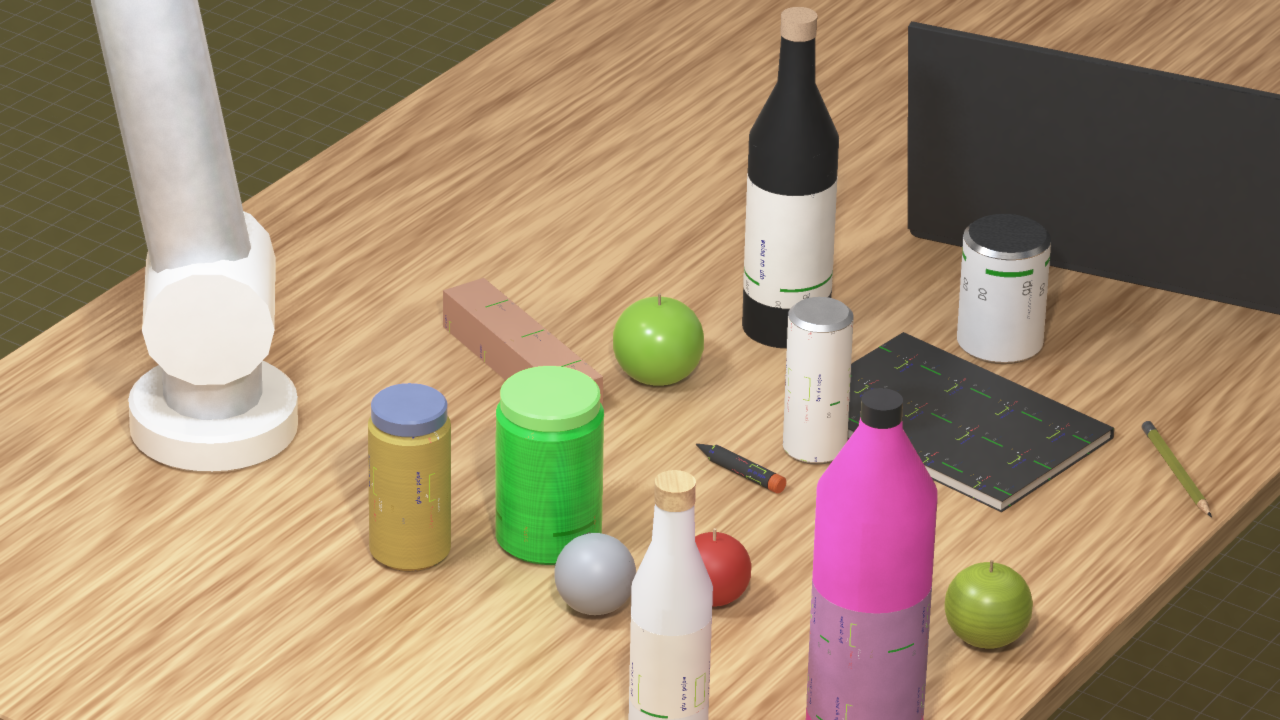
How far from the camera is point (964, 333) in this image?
4.02 meters

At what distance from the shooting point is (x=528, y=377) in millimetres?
3715

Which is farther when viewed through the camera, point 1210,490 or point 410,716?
point 1210,490

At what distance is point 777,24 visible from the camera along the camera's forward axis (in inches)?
178.68

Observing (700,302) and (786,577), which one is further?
(700,302)

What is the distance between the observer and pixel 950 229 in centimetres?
417.3

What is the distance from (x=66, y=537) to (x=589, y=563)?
0.43m

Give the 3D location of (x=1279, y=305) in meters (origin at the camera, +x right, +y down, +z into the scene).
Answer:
(0.555, -0.047, 4.085)

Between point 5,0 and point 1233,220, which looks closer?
point 1233,220

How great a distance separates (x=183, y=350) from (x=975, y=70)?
0.75m

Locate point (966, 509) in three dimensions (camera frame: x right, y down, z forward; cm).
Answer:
(26.5, 12.1, 382.1)

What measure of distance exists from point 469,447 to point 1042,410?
0.48 metres

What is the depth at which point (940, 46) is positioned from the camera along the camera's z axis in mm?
4052

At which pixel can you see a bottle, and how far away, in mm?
(872, 573), 3402 mm

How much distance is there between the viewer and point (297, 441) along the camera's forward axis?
12.755 ft

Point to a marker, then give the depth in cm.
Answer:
[744,467], 384.5 cm

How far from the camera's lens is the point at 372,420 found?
12.059 feet

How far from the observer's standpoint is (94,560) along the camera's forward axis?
146.97 inches

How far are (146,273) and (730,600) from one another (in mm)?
564
